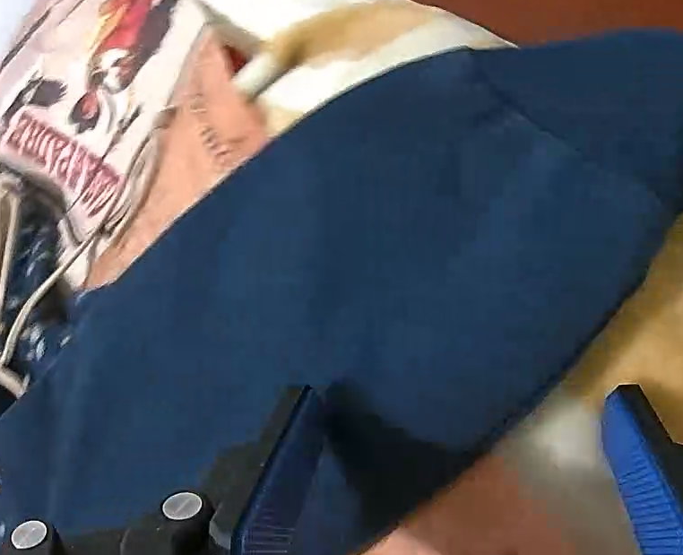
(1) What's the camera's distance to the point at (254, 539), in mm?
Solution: 78 millimeters
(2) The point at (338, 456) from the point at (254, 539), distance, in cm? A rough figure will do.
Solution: 5 centimeters
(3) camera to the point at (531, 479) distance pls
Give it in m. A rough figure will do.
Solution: 0.10 meters
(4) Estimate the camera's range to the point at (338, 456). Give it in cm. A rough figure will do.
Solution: 13 centimeters
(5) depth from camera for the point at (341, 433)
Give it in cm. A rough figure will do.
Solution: 13 centimeters
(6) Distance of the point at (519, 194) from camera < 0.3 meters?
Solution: Yes
